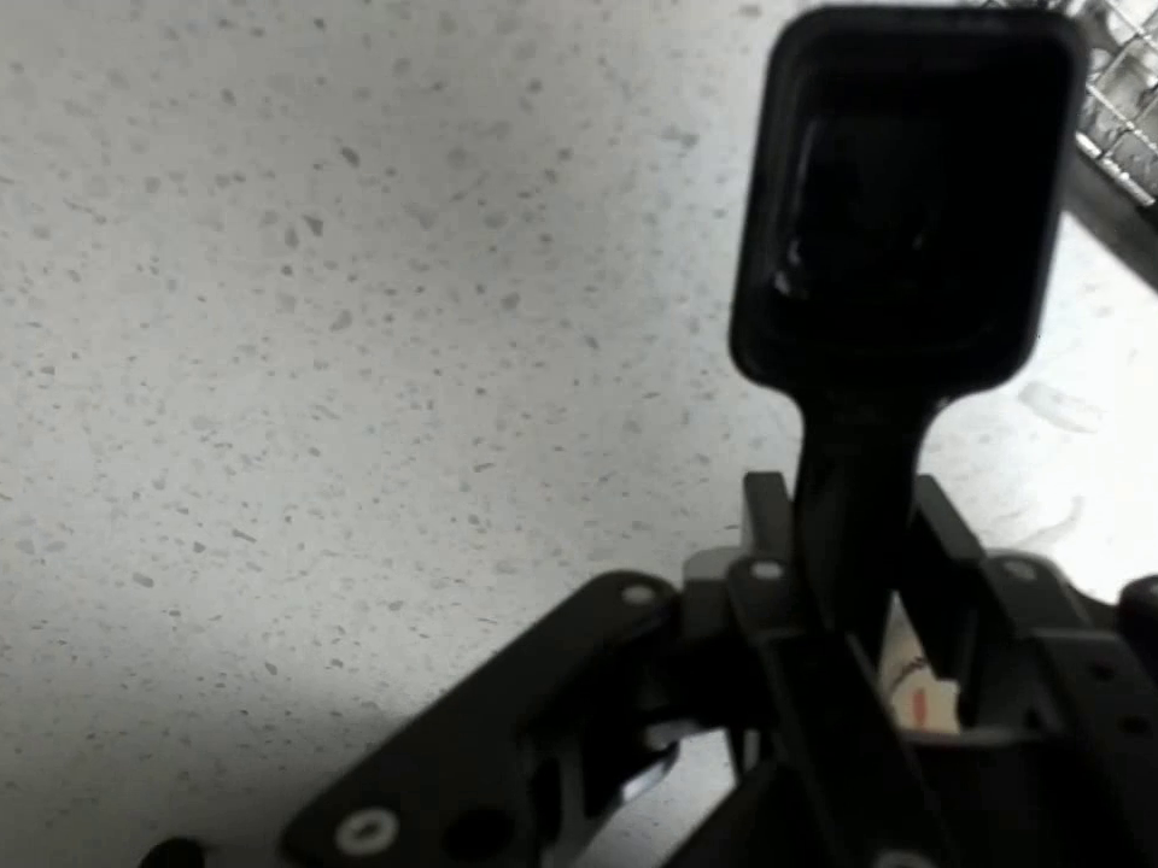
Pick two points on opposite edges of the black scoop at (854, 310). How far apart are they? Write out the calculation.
Physical size ≈ 4.4 cm
Endpoints: (736, 291), (1033, 340)
Size in the image = √((1033 − 736)² + (340 − 291)²) = 301 px
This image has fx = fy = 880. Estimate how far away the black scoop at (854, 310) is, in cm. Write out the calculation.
Distance = focal length × physical size ÷ size in the image = 880 × 4.4 ÷ 301 = 12.9 cm
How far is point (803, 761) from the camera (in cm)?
8.3
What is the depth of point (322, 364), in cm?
19.9
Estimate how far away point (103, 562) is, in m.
0.231
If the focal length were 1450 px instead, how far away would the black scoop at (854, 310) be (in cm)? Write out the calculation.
Distance = focal length × physical size ÷ size in the image = 1450 × 4.4 ÷ 301 = 21.2 cm
